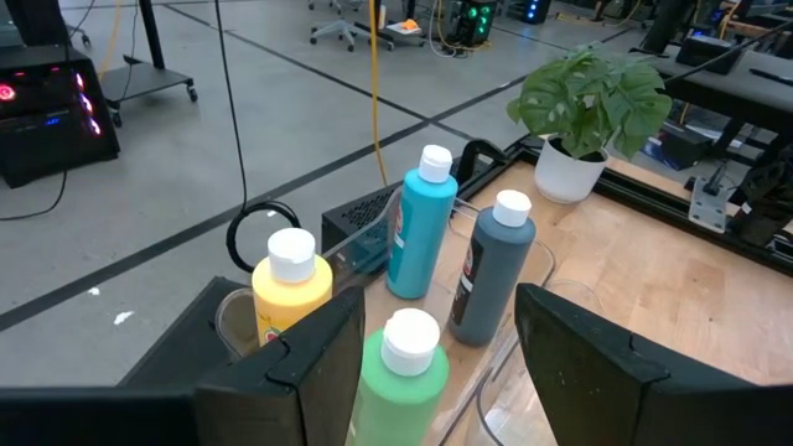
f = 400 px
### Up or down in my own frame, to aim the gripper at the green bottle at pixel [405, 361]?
Down

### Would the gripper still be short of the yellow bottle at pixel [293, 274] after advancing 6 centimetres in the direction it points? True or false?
True

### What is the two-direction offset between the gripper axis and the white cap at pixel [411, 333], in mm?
Left: 4 millimetres / down: 62 millimetres

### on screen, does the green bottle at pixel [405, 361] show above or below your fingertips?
Below

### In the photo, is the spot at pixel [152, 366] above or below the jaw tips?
Below

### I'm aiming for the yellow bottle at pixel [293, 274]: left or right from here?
Left

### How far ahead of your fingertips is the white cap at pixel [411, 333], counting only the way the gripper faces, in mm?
Approx. 71 millimetres

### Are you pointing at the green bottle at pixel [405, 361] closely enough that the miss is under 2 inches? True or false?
False

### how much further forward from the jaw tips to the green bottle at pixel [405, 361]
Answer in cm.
Approx. 6.6 centimetres

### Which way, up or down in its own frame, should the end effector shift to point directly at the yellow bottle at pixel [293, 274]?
Down

